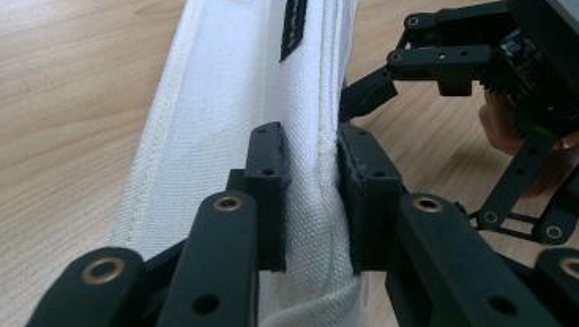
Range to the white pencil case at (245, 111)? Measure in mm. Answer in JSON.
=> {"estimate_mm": 195}
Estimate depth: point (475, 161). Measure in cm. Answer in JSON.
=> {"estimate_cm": 25.2}
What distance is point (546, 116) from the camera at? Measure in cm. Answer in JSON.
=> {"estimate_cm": 14.9}
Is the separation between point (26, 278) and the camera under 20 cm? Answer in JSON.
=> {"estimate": true}
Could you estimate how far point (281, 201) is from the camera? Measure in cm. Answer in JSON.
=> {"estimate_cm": 8.6}
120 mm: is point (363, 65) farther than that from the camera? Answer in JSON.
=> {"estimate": true}
